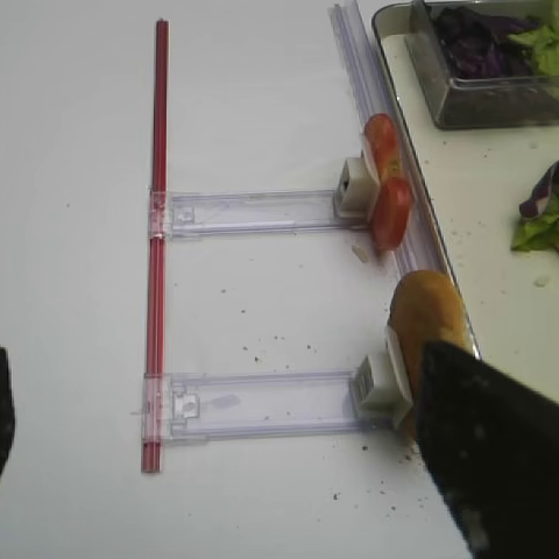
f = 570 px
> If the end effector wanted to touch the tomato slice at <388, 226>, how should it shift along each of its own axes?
Move the gripper 109 millimetres right, 42 millimetres down and 227 millimetres forward.
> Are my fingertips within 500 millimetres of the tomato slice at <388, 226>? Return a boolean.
true
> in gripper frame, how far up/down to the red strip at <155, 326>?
The gripper's vertical error to the red strip at <155, 326>, expressed in its own frame, is 105 millimetres down.
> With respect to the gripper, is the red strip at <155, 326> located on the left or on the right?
Left for the red strip at <155, 326>.
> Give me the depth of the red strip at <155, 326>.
Somewhere near 361 millimetres.
